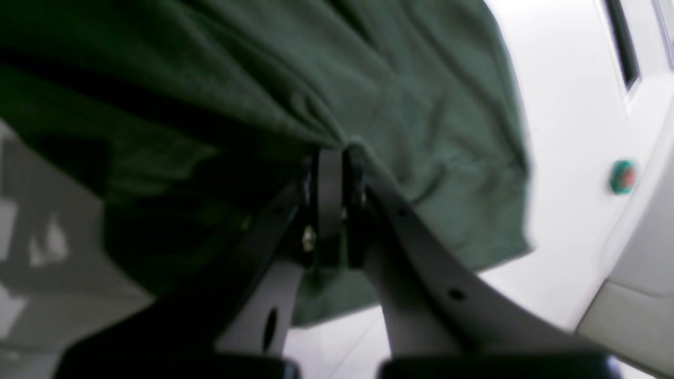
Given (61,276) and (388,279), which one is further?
(61,276)

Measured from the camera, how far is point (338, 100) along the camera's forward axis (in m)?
0.194

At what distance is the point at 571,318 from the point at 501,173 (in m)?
0.353

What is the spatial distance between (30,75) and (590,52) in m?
0.542

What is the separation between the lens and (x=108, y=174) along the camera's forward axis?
0.481 ft

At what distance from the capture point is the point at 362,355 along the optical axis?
0.276 metres

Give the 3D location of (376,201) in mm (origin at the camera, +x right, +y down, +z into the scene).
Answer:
(12, 3, 88)

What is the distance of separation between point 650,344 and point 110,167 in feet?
2.187

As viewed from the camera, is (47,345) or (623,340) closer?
(47,345)

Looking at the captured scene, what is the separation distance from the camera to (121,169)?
148 mm

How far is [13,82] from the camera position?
126 millimetres

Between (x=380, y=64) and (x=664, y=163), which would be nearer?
(x=380, y=64)

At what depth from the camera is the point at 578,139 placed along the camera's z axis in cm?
39.2

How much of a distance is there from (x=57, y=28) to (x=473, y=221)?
0.325m

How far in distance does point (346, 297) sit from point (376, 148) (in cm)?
13.0

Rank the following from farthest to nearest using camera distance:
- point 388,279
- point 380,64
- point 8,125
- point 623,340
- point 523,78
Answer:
point 623,340
point 523,78
point 380,64
point 8,125
point 388,279

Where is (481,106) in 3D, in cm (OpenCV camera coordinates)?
(13.0, -7.5, 26.1)

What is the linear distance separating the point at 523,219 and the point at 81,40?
1.390ft

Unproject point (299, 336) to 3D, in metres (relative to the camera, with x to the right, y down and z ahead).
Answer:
(-0.031, 0.121, 0.237)

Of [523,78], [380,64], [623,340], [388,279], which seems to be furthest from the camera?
[623,340]

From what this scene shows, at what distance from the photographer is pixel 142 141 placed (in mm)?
149

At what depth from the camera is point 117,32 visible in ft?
0.433

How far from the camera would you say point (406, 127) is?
0.224 meters
